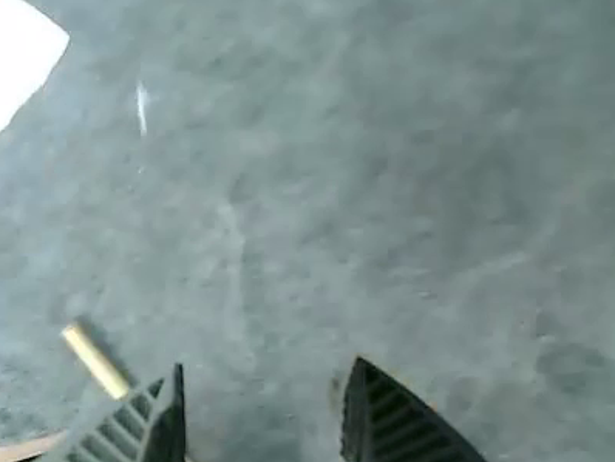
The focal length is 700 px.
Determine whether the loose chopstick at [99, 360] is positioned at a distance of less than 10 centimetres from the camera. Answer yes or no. No
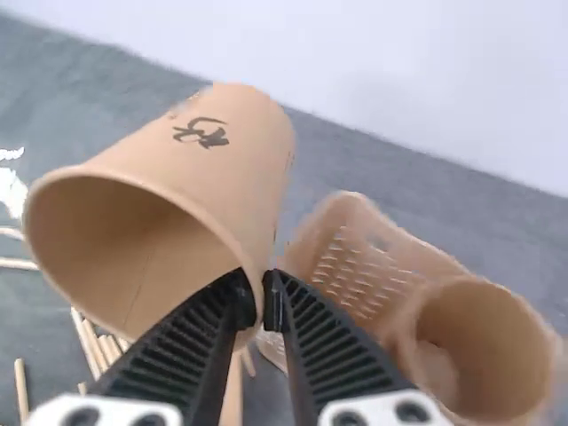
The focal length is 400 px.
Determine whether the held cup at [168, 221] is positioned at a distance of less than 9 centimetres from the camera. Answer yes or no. No
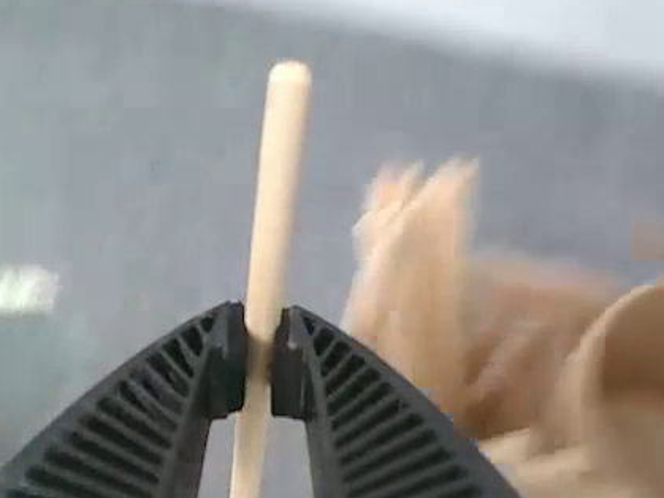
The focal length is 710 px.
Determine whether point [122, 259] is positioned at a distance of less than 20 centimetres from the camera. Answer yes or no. No
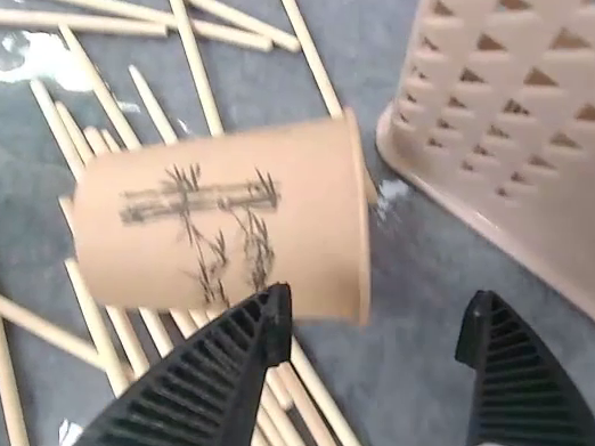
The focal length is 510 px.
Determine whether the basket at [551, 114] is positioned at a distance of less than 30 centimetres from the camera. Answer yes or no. Yes
